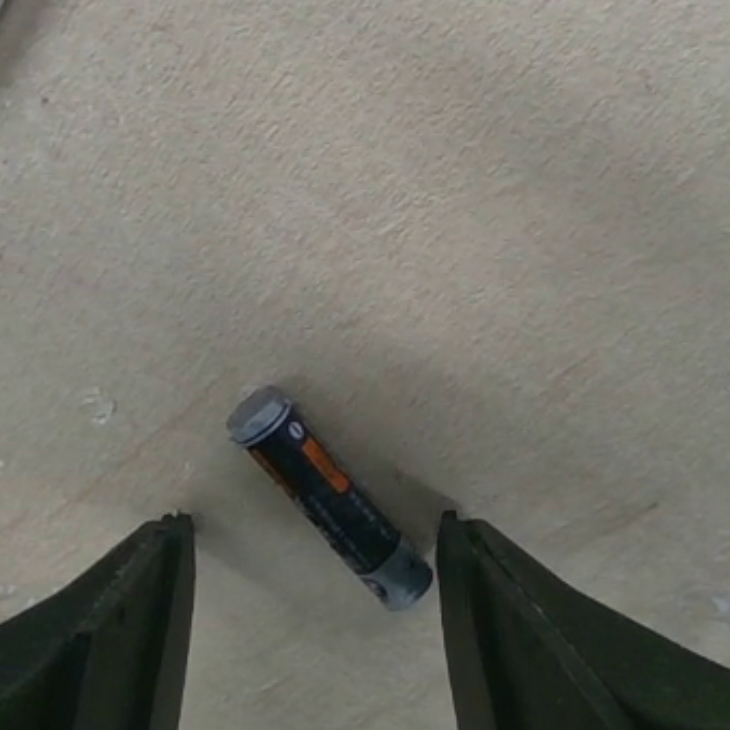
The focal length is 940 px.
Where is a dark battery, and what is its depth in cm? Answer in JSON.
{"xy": [330, 496], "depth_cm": 14.5}
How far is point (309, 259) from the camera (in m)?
0.138
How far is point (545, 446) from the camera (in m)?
0.148
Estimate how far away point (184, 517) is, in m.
0.146
